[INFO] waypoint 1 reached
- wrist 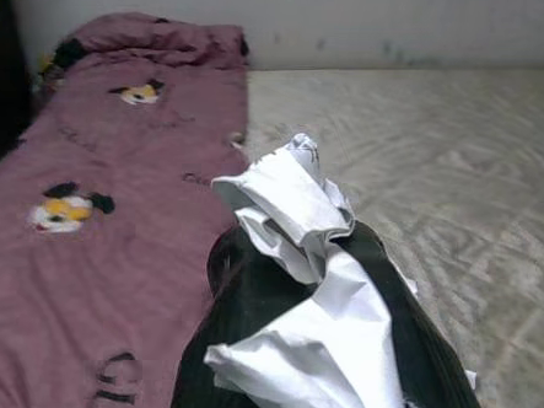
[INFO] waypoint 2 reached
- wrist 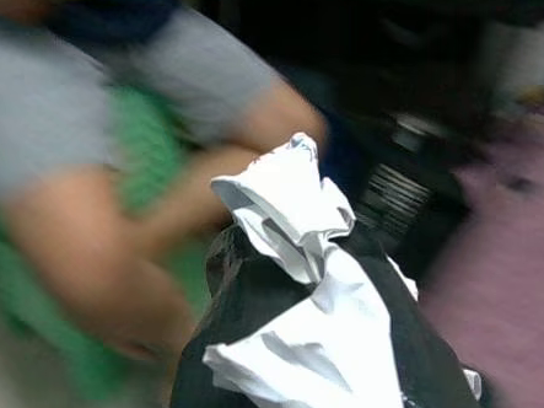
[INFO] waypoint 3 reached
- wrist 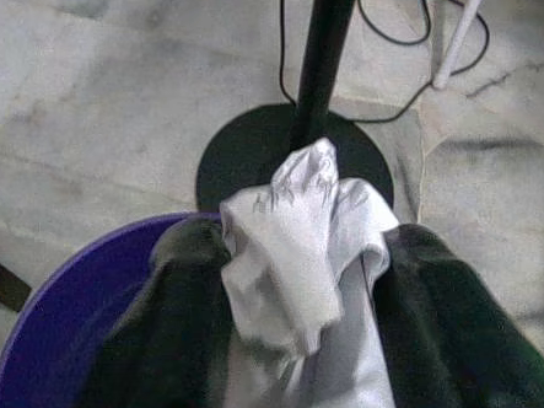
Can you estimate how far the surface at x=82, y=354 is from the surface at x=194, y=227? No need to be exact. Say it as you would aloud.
Forty-one centimetres

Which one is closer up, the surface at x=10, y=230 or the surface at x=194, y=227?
The surface at x=194, y=227

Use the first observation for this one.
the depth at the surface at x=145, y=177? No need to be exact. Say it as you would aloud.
Eighty centimetres

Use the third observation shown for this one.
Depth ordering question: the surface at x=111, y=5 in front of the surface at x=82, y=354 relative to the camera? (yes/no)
No

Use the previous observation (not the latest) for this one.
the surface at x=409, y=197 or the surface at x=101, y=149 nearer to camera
The surface at x=101, y=149

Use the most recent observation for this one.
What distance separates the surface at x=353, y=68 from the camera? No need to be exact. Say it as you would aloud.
Eighty-five centimetres

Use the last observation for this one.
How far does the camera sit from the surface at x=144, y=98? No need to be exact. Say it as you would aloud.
Eighty centimetres

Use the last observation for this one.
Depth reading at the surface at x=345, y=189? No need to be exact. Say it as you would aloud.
Nine centimetres

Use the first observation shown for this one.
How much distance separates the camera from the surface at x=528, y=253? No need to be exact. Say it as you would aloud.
Seventy centimetres

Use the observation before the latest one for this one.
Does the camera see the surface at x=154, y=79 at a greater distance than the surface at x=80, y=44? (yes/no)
Yes

